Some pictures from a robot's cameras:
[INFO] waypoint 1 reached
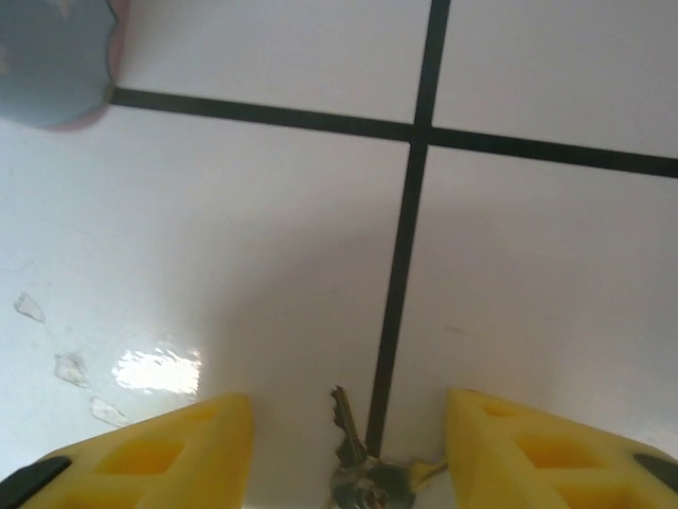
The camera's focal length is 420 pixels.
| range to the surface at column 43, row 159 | 0.092 m |
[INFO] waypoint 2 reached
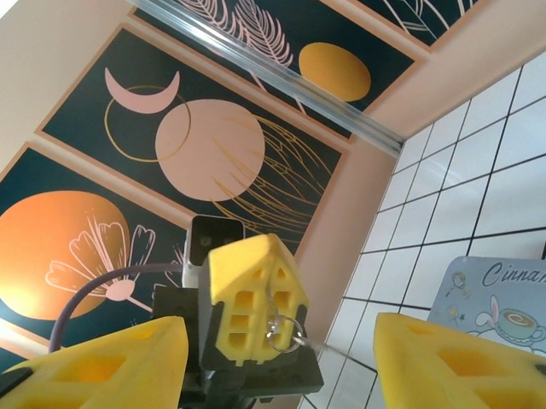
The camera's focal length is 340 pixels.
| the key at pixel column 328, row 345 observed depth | 0.641 m |
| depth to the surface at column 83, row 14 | 0.775 m |
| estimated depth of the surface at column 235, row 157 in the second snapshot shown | 0.791 m |
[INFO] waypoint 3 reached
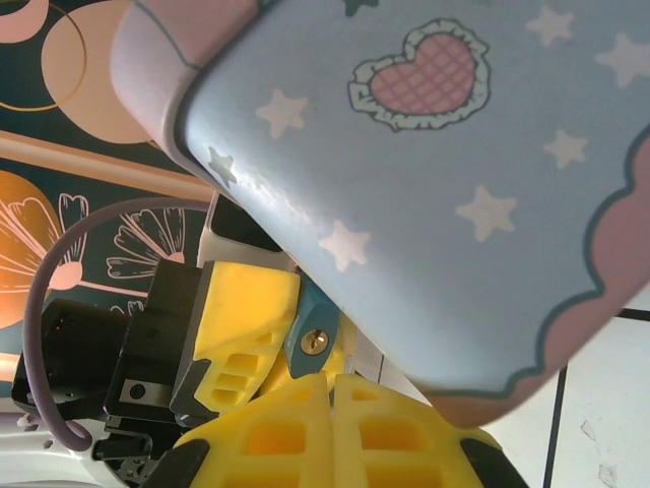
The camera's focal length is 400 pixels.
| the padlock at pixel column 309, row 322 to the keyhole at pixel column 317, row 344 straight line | 0.010 m |
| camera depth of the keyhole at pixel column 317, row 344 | 0.123 m |
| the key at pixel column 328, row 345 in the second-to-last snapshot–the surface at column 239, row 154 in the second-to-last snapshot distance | 0.457 m |
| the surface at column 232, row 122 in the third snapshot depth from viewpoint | 0.068 m |
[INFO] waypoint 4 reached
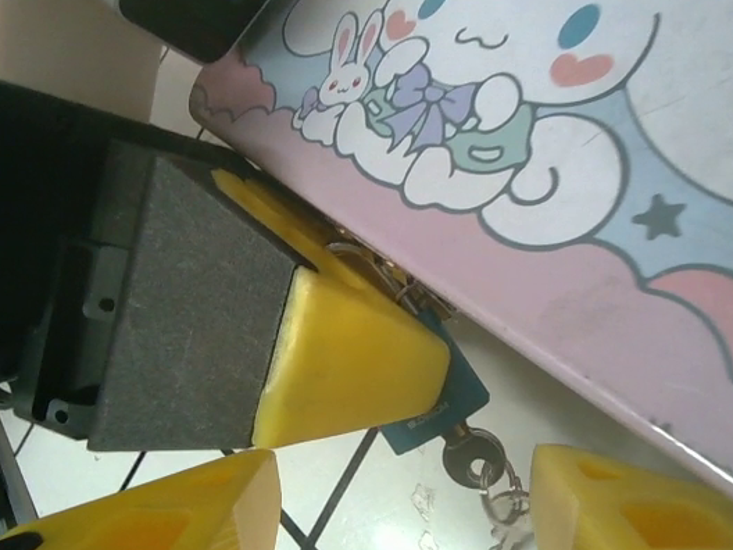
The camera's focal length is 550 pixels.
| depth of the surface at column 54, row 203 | 0.104 m |
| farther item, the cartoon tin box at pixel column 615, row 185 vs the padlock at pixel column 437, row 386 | the padlock |
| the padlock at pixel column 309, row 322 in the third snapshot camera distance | 0.116 m |
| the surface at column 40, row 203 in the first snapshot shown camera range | 0.093 m |
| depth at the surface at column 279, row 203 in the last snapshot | 0.121 m |
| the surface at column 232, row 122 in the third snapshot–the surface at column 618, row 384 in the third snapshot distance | 0.175 m |
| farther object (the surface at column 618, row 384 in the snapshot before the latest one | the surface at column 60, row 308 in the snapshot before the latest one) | the surface at column 60, row 308 in the snapshot before the latest one |
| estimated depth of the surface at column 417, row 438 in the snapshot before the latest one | 0.067 m |
